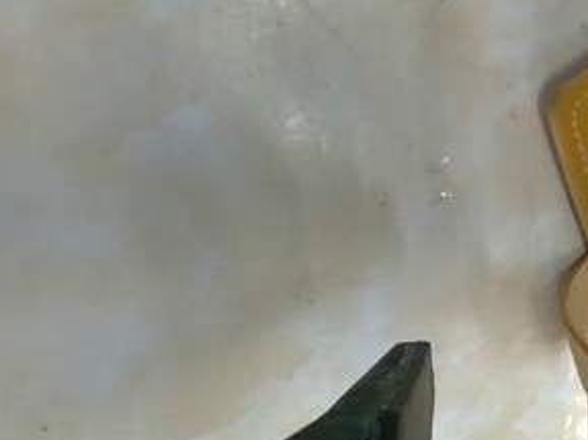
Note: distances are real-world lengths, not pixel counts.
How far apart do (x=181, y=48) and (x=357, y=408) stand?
61 millimetres

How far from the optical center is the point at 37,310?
145mm

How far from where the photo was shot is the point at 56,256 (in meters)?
0.143

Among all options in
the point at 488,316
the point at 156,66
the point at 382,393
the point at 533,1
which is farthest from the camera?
the point at 488,316

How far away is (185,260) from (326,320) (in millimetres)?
30

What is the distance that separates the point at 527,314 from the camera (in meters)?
0.187

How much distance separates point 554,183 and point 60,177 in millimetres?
94

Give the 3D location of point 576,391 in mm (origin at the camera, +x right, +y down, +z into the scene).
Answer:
(67, 41, 202)

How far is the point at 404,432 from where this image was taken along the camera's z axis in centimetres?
11.1

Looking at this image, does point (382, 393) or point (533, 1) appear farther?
point (533, 1)

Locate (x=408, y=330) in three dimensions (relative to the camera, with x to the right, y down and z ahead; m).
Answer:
(0.023, 0.022, 0.175)

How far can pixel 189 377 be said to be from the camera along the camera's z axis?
0.521ft

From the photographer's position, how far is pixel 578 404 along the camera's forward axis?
0.670 ft

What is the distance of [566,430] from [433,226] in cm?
7.4

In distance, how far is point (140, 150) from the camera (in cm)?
14.3

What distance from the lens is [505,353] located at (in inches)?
7.40

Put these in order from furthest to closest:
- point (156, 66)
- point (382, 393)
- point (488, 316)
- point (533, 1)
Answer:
1. point (488, 316)
2. point (533, 1)
3. point (156, 66)
4. point (382, 393)

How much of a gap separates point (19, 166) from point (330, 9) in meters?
0.052

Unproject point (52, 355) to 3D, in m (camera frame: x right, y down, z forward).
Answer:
(-0.036, 0.021, 0.148)

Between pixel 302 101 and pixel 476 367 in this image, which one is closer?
pixel 302 101

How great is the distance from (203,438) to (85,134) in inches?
2.33

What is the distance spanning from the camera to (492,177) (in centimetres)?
17.0
